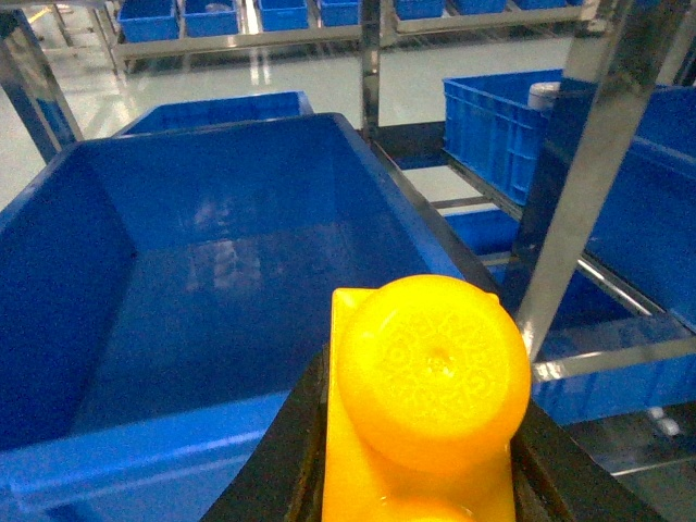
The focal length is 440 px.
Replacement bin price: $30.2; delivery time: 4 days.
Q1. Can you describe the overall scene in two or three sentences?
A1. A bright yellow piece with a rounded end is in the foreground, with dark gripper parts on either side of it. Behind it is a large, empty-looking blue bin, with more blue containers around it. Metal posts and rails run between the containers, and a pale floor shows in the background.

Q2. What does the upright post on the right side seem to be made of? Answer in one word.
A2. Metal

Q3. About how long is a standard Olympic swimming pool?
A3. A standard Olympic swimming pool is 50 metres long.

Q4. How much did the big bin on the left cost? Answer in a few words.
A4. Can't tell from the photo.

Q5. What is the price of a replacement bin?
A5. A replacement bin costs $30.2.

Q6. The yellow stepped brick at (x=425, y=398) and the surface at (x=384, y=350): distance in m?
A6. approx. 0.009 m

